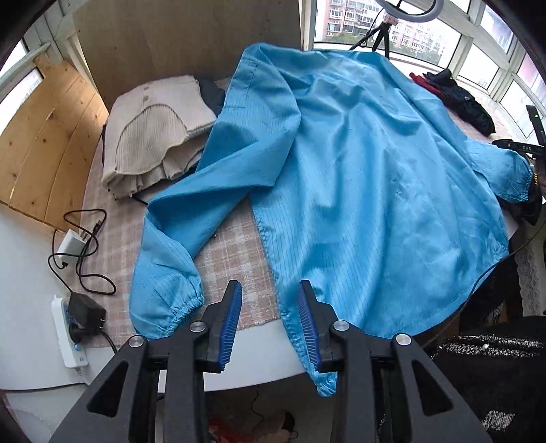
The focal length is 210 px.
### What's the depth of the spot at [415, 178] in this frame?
28.7 cm

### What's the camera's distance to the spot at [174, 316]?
23.3 cm

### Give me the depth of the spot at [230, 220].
30.2 cm

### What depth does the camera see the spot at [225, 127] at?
28.3 cm

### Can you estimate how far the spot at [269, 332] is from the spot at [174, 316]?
12.4 cm

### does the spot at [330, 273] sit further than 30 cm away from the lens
no

